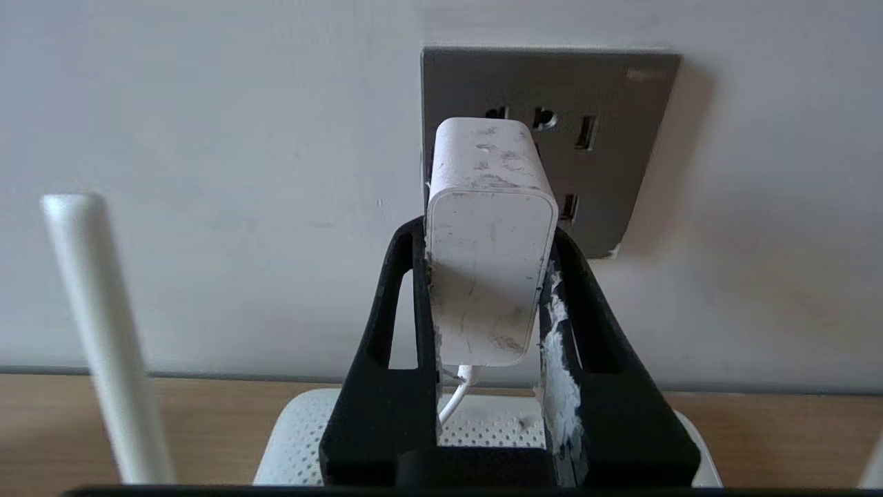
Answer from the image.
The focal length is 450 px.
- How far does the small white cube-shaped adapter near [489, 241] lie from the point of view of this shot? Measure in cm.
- around 11.0 cm
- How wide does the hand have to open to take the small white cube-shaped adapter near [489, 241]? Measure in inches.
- around 1.2 in
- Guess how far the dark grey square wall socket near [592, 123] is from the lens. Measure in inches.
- around 7.0 in
